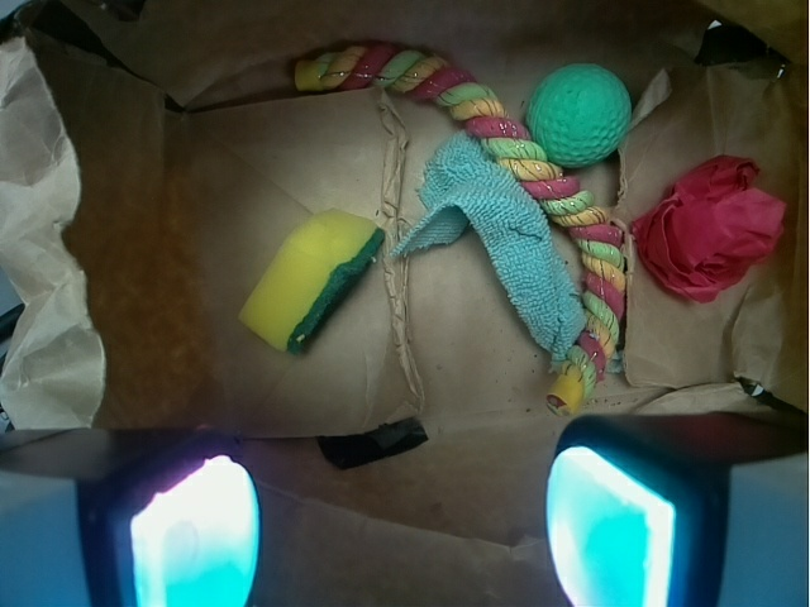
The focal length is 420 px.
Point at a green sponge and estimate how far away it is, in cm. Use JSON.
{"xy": [310, 280], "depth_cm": 16.0}
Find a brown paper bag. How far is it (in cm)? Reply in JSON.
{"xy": [115, 280], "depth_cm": 15.3}
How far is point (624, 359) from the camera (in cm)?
19.5
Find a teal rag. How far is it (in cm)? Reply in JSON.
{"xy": [506, 242], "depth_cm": 17.0}
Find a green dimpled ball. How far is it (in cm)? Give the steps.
Location: (579, 116)
Opposite edges: (544, 149), (616, 77)
Size in the image = sqrt((616 - 544)**2 + (149 - 77)**2) = 102 px
Real size ~ 3.8 cm
Depth = focal length * real size / size in the image = 420 * 3.8 / 102 = 15.6 cm
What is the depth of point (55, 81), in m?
0.105
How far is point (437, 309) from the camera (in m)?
0.200
